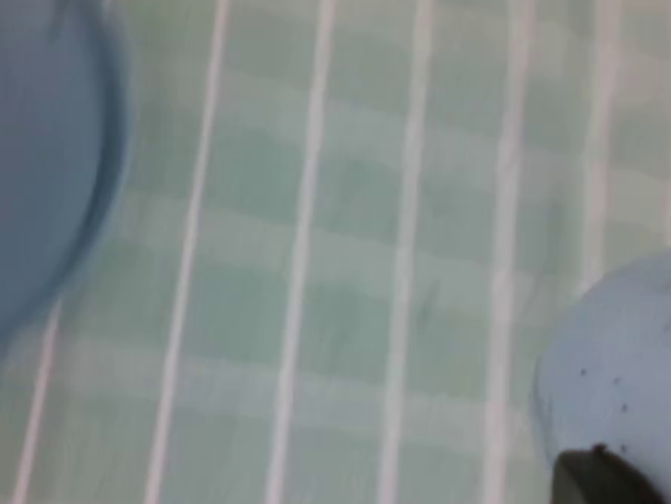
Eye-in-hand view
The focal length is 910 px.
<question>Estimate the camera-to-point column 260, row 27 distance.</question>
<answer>Approximately 0.339 metres.</answer>
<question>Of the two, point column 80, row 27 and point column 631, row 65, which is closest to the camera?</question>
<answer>Point column 80, row 27.</answer>
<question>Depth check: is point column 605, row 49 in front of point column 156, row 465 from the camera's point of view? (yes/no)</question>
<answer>No.</answer>
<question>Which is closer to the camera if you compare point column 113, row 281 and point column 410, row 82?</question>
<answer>Point column 113, row 281.</answer>
